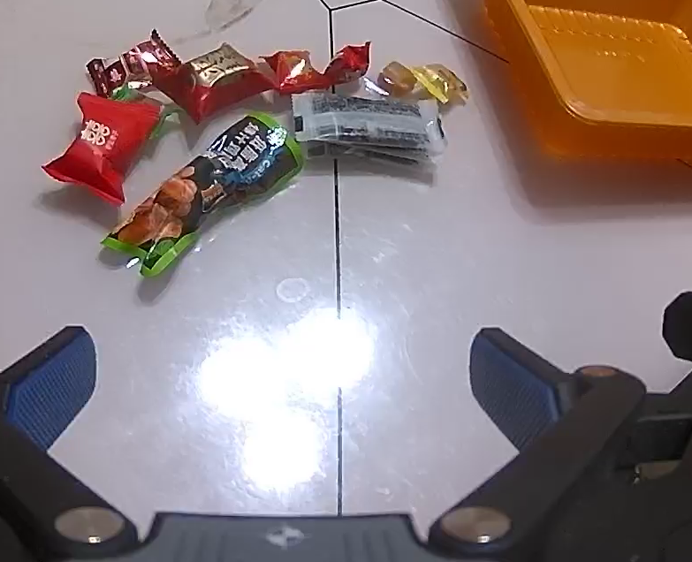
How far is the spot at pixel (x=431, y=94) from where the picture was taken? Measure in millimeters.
391 millimeters
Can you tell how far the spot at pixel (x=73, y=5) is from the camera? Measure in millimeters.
400 millimeters
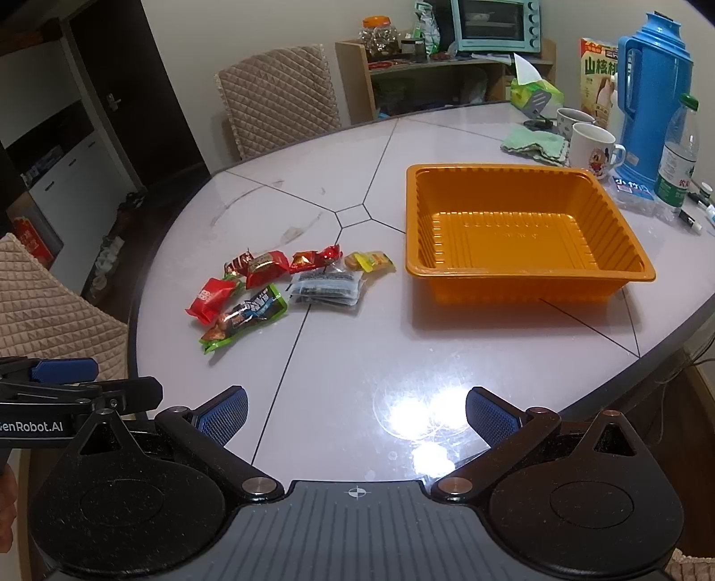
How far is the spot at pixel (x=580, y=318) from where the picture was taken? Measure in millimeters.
308 millimeters
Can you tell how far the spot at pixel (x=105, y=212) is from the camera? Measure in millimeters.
2085 millimeters
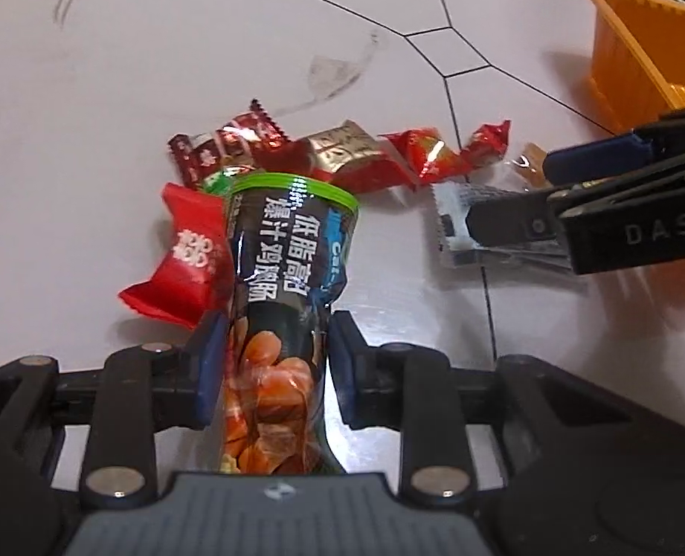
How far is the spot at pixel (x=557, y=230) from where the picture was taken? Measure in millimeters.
174 millimeters
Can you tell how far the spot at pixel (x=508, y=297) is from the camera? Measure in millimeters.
259 millimeters
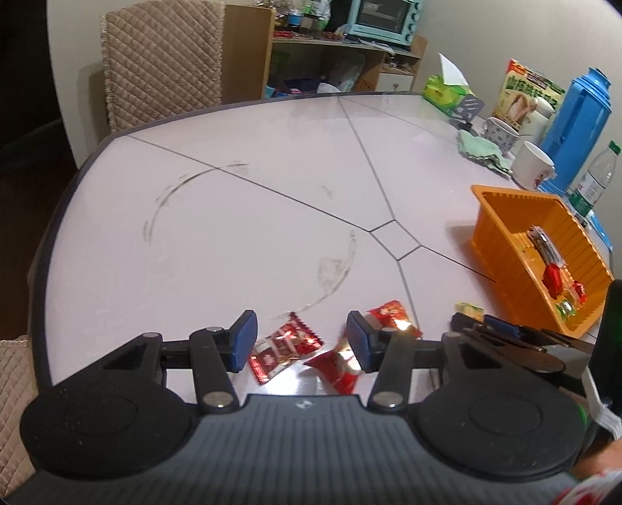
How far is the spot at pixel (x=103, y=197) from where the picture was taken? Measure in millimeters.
282 millimeters
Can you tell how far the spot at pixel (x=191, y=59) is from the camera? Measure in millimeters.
805 millimeters
